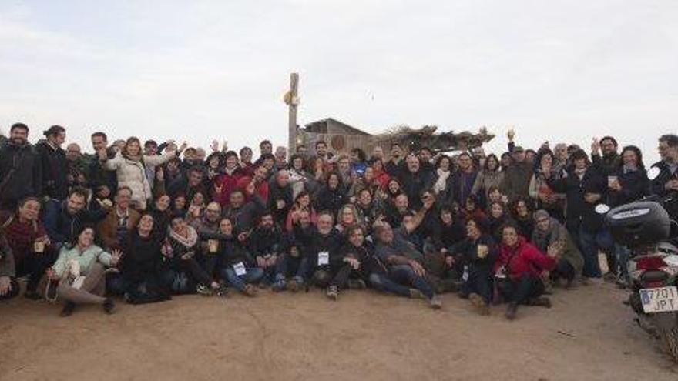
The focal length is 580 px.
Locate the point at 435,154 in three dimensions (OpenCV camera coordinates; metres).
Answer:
(2.49, -0.93, 14.93)

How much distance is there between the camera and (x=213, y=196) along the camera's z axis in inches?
359

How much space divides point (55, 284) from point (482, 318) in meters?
4.88

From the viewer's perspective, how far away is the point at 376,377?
4969 mm

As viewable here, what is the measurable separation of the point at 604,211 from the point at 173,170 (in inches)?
249

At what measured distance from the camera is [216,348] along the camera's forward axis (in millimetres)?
5496

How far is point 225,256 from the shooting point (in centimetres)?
758

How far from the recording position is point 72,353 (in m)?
5.31

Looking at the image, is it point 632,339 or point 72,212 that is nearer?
point 632,339

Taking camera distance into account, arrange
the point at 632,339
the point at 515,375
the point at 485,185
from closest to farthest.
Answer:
the point at 515,375
the point at 632,339
the point at 485,185

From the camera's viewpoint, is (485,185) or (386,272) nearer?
(386,272)

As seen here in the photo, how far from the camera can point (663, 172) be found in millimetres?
6637

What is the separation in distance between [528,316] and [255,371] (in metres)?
3.36

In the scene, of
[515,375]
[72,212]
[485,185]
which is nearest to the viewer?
[515,375]

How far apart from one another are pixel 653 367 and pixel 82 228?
6320 mm

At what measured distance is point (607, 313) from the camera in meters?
6.70

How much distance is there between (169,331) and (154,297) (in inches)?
44.5

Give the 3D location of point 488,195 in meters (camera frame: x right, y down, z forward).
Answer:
(2.19, 0.08, 8.49)

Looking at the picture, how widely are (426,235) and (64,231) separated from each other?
480 centimetres

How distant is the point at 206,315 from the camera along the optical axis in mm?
6402

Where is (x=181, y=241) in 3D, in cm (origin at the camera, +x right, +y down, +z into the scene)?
(-197, 64, 725)

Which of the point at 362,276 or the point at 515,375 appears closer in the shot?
the point at 515,375

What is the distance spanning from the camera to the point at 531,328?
630cm
